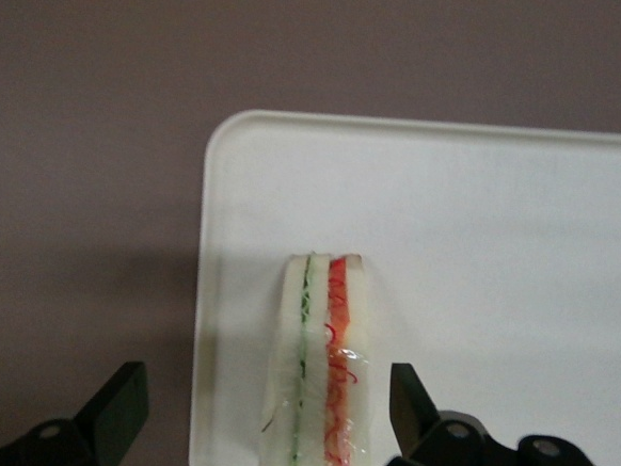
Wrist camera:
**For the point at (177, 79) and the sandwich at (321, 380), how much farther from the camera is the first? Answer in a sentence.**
The depth of the point at (177, 79) minus the depth of the sandwich at (321, 380) comes out to 7.2 cm.

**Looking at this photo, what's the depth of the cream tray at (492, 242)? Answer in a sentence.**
The cream tray at (492, 242) appears at a camera distance of 28.0 cm.

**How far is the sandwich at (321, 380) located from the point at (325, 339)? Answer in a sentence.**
Measured in 3D, the distance from the sandwich at (321, 380) to the point at (325, 339) is 2.1 cm.

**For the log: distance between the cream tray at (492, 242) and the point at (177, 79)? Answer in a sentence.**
The segment joining the cream tray at (492, 242) and the point at (177, 79) has a length of 23.9 cm.

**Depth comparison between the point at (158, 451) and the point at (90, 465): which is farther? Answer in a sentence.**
For the point at (158, 451) versus the point at (90, 465), the deeper object is the point at (158, 451).

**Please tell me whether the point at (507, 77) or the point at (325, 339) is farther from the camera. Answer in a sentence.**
Depth comparison of the point at (507, 77) and the point at (325, 339): the farther is the point at (507, 77).

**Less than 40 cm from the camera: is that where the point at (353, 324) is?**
yes

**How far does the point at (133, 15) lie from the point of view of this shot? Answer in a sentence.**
The distance from the camera to the point at (133, 15) is 27.6 cm.

